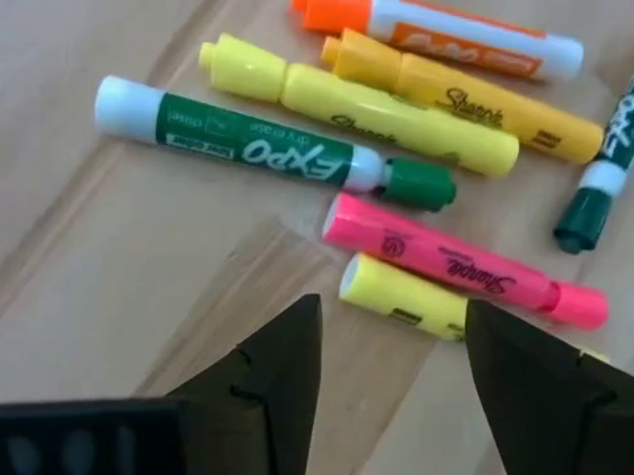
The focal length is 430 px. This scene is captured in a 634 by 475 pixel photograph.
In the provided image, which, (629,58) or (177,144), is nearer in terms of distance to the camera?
(177,144)

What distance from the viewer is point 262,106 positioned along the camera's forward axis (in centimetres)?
16.1

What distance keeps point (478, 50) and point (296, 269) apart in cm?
11.4

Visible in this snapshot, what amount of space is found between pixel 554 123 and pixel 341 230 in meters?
0.101

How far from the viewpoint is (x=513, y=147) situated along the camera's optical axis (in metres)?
0.163

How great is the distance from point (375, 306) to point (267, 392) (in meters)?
0.097

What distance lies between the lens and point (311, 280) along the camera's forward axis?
0.532 feet

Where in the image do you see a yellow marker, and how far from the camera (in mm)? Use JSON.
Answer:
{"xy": [399, 296], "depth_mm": 153}

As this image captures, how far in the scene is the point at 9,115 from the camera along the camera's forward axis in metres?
0.148

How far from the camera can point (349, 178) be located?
0.506 ft

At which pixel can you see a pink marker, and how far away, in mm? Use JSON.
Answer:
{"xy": [464, 269], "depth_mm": 157}

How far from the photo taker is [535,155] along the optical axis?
0.181 metres

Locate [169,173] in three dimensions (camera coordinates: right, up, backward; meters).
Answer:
(-0.051, 0.022, -0.156)

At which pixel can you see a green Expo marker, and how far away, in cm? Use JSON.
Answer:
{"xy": [251, 139], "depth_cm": 14.6}

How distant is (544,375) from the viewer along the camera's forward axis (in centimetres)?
6.7

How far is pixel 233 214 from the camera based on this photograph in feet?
0.521

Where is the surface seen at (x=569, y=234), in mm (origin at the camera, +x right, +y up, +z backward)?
(108, 1, -172)

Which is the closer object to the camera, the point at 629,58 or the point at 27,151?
the point at 27,151

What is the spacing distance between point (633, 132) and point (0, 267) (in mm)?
248
